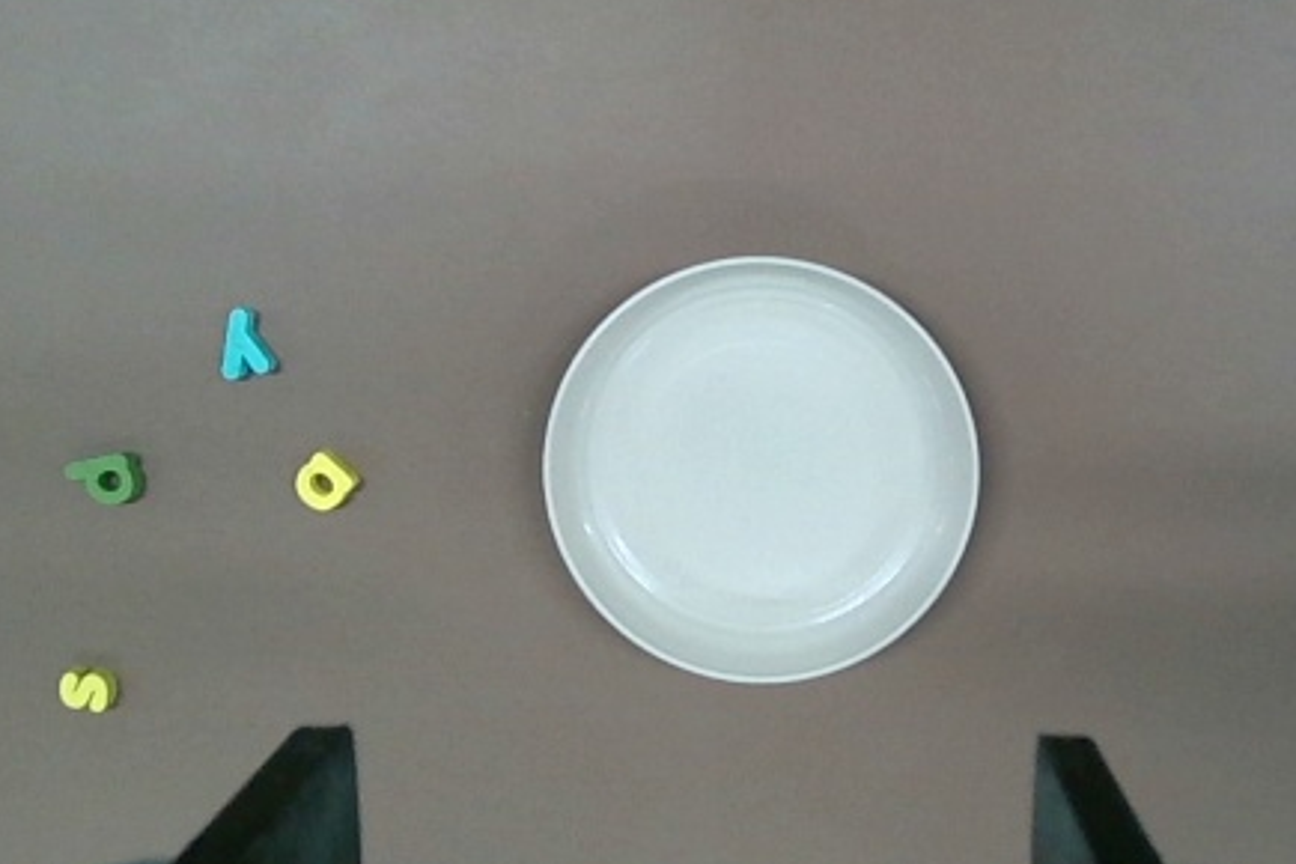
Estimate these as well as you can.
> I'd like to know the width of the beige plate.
19.8 cm
